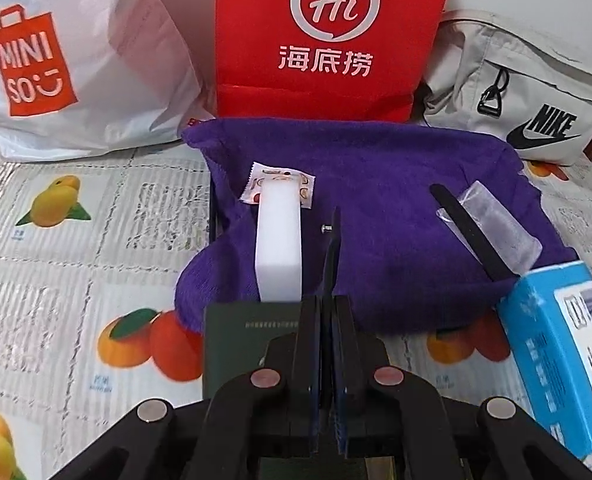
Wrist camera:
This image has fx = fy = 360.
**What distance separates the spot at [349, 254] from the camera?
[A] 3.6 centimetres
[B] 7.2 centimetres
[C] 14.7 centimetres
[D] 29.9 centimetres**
D

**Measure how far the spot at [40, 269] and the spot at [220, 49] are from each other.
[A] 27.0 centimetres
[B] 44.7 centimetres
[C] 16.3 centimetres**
A

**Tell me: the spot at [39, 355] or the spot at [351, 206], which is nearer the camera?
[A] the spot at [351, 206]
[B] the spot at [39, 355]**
B

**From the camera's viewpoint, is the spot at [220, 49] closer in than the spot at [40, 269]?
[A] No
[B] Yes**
A

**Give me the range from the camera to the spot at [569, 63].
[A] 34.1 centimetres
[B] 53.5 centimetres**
A

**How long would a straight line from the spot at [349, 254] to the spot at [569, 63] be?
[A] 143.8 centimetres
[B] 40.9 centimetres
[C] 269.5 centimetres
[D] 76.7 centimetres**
B

